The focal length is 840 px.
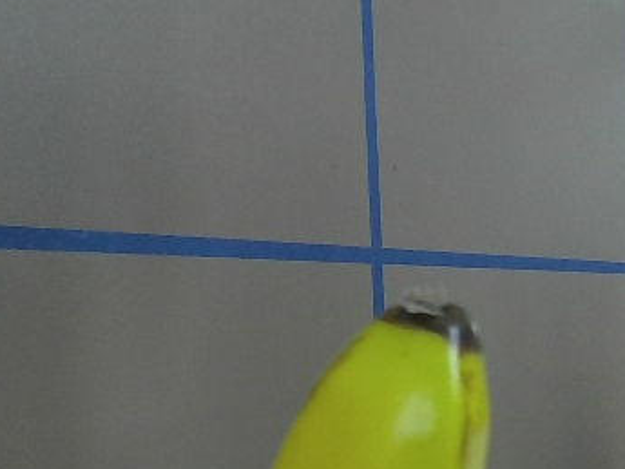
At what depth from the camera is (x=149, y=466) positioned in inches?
15.21

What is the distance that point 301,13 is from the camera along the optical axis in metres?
0.493

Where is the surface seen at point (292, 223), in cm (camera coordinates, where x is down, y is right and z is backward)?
(-0.6, -1.1, -46.9)

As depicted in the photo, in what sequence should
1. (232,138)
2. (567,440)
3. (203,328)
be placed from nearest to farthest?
(203,328)
(232,138)
(567,440)

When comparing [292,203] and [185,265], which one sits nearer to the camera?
[185,265]

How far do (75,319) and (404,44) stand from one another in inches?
11.85

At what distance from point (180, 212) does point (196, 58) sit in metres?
0.082

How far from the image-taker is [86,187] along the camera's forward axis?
0.379 m

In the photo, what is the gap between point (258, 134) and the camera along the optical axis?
45.8cm

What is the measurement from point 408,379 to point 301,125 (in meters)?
0.353

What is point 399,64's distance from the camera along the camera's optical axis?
55.4 cm

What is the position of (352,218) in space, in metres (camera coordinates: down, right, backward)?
(-0.010, 0.024, -0.505)

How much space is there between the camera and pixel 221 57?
445 millimetres

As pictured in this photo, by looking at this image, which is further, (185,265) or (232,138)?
(232,138)

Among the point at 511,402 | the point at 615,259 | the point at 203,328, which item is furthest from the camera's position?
the point at 615,259

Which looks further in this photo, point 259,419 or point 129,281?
point 259,419

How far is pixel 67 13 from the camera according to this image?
15.01 inches

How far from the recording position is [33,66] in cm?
36.6

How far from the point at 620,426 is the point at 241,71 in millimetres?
467

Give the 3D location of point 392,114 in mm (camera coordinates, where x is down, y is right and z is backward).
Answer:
(-76, 51, -542)

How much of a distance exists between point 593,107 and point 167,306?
0.480m

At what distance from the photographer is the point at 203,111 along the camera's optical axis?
43.3 centimetres

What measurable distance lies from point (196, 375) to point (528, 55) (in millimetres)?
403
